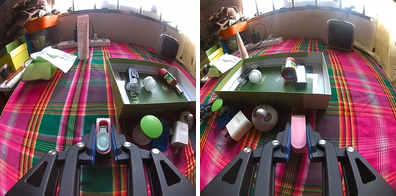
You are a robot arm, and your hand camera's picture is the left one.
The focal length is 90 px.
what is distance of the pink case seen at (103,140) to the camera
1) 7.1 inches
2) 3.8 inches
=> 2)
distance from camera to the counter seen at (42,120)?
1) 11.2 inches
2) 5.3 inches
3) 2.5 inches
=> 2)
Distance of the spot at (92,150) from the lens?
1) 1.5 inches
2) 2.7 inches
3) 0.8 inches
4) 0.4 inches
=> 2)
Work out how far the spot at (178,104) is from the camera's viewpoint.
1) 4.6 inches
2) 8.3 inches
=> 1)
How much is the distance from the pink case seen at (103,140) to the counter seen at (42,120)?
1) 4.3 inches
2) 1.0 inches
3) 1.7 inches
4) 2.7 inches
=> 1)
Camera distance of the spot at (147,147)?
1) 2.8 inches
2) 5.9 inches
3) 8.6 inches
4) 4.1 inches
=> 4)
